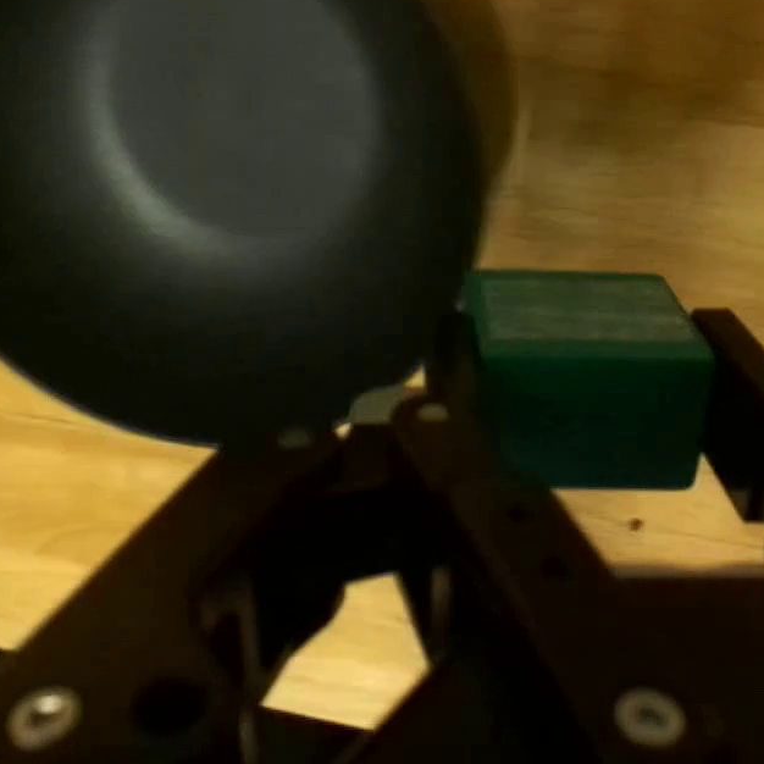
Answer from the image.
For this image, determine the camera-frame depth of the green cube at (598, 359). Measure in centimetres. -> 14 centimetres.
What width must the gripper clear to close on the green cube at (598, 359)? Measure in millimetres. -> 37 millimetres.
